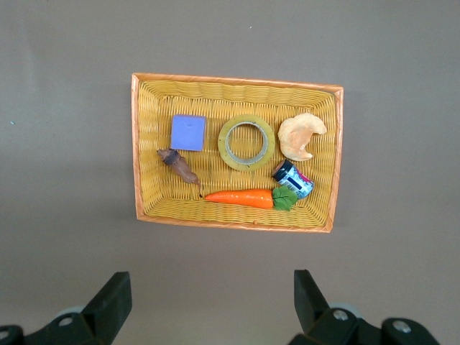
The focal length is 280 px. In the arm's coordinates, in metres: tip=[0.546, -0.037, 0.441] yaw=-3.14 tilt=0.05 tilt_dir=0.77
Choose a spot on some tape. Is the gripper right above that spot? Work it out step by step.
Tape: pixel (241, 164)
Where the gripper would land: (232, 170)
Offset right in the image ~ 0.020 m
Offset up in the image ~ 0.015 m
Image right, in the arm's axes = (cos(yaw), sin(yaw)) = (cos(-3.14), sin(-3.14)) = (-1.000, -0.002)
Image up, in the arm's axes = (-sin(yaw), cos(yaw)) = (0.002, -1.000)
Move = offset right * image right + offset up * image up = 0.020 * (-1.000, -0.002) + 0.015 * (0.002, -1.000) = (-0.020, -0.015) m
Target = tip + move = (0.546, -0.037) + (-0.020, -0.015) = (0.526, -0.052) m
Length of the move = sqrt((-0.020)**2 + (-0.015)**2) = 0.025 m
Lined up (within 0.02 m)? 0.025 >= 0.02, so no
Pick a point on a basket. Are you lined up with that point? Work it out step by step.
Basket: pixel (167, 200)
Where the gripper would land: (232, 170)
Offset right in the image ~ -0.137 m
Offset up in the image ~ -0.060 m
Image right, in the arm's axes = (cos(yaw), sin(yaw)) = (cos(-3.14), sin(-3.14)) = (-1.000, -0.002)
Image up, in the arm's axes = (-sin(yaw), cos(yaw)) = (0.002, -1.000)
Move = offset right * image right + offset up * image up = -0.137 * (-1.000, -0.002) + (-0.060) * (0.002, -1.000) = (0.137, 0.060) m
Target = tip + move = (0.546, -0.037) + (0.137, 0.060) = (0.683, 0.023) m
Length of the move = sqrt(0.137**2 + 0.060**2) = 0.150 m
Lined up (within 0.02 m)? 0.150 >= 0.02, so no
